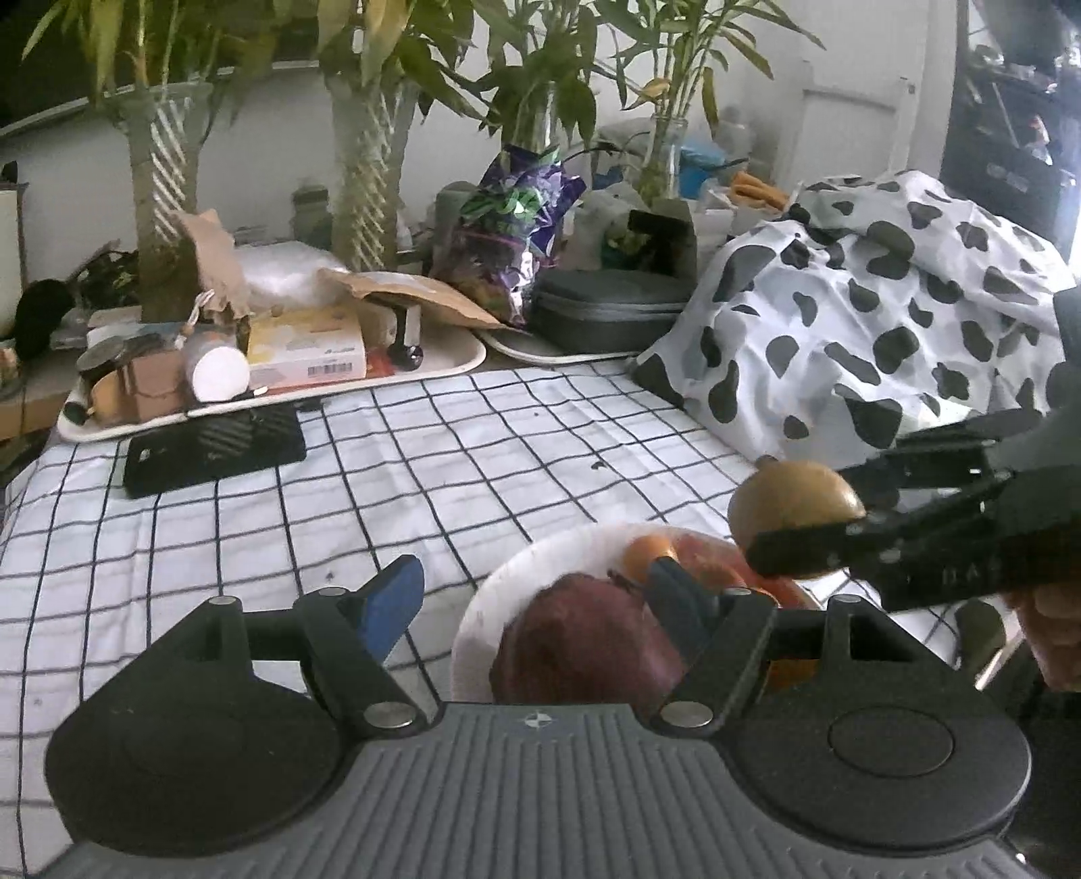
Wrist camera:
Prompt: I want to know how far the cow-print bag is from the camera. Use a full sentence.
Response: Looking through the camera, the cow-print bag is about 48.0 centimetres away.

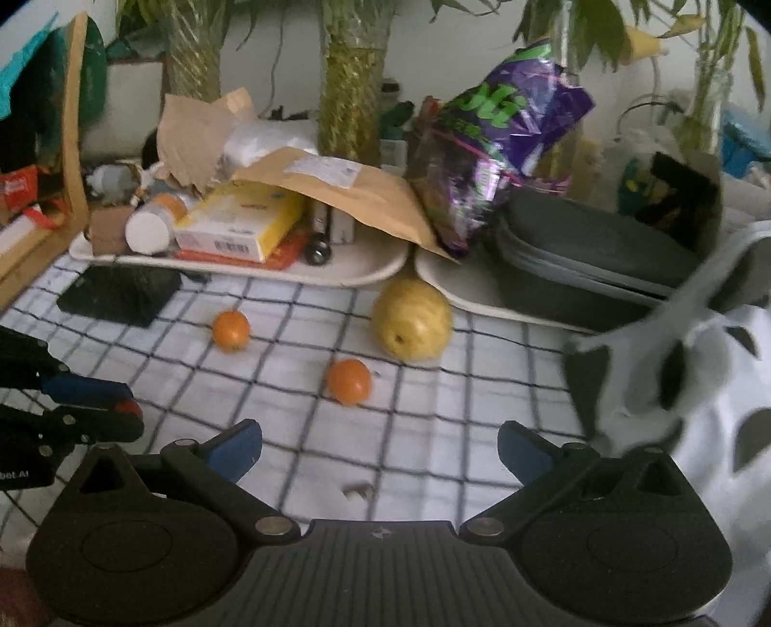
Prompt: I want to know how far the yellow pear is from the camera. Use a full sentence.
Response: Looking through the camera, the yellow pear is about 21.5 centimetres away.

